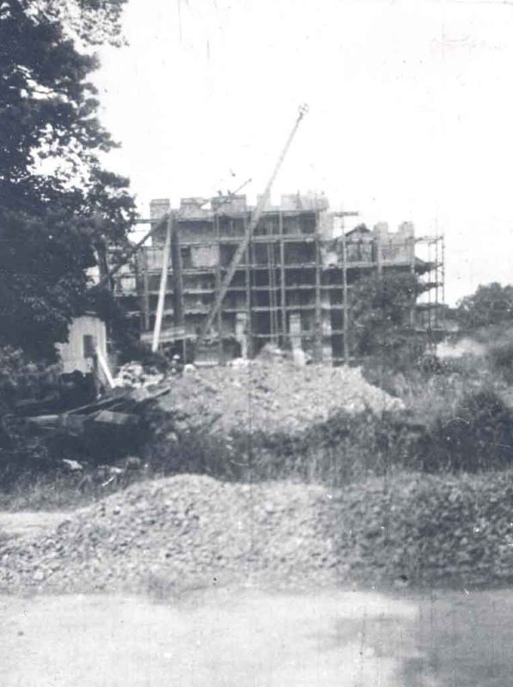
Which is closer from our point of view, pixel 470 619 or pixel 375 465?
pixel 470 619

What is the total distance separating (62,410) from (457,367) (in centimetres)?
910

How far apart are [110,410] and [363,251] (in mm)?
20422

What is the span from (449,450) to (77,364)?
7.12 m

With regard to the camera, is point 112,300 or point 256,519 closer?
point 256,519

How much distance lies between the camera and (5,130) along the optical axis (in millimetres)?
11992

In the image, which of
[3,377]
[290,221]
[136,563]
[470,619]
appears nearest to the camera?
[470,619]

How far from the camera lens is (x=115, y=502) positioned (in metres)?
9.28

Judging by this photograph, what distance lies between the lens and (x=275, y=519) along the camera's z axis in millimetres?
8820

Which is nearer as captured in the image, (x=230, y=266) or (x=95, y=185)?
(x=95, y=185)

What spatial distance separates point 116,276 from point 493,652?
1018 cm

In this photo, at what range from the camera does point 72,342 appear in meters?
14.1

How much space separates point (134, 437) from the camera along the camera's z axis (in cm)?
1377

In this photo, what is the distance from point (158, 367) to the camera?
50.5 feet

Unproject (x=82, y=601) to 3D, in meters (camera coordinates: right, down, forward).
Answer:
(-1.73, 2.57, 7.56)

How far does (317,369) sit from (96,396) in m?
5.43

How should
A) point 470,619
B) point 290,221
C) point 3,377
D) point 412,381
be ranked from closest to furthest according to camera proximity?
point 470,619, point 3,377, point 412,381, point 290,221

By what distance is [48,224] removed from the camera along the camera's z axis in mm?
12188

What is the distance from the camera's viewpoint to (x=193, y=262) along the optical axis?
19672 millimetres

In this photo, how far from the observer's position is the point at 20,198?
12.3 metres

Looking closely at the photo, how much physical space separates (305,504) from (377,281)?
1549 centimetres

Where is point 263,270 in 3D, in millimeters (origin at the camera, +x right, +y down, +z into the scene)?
(233, -2494, 25828)

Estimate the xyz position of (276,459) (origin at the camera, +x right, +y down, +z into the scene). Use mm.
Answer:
(334, 1968, 12859)
